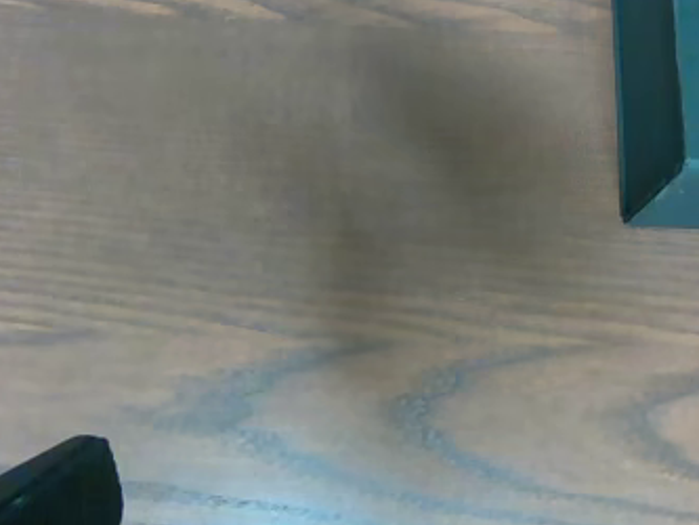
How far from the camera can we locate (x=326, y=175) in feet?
1.194

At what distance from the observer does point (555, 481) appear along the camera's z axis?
0.322 meters

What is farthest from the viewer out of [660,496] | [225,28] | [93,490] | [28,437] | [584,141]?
[225,28]

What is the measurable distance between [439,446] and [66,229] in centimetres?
21.6

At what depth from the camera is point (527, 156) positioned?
0.362m

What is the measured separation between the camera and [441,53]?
37.9 centimetres

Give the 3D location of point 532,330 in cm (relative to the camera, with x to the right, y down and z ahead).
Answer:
(9.3, 3.5, 33.9)

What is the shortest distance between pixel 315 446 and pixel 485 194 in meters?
0.154

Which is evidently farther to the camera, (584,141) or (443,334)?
(584,141)

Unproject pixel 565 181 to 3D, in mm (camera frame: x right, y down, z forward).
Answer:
(117, -44, 358)

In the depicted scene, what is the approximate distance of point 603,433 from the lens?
0.326 m

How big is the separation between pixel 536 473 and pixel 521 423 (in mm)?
24

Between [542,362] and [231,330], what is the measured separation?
0.155 m

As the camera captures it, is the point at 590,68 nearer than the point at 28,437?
No

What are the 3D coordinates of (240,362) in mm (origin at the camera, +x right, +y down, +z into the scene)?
(-52, 48, 342)

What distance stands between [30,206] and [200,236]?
88mm

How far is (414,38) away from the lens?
15.03 inches

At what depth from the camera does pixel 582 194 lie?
356mm

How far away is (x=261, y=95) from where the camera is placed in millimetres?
376

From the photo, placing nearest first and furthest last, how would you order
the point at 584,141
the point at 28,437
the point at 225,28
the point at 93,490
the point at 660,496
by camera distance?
the point at 93,490
the point at 660,496
the point at 28,437
the point at 584,141
the point at 225,28

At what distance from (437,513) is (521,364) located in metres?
0.081

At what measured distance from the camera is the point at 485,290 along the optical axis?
34.5 cm
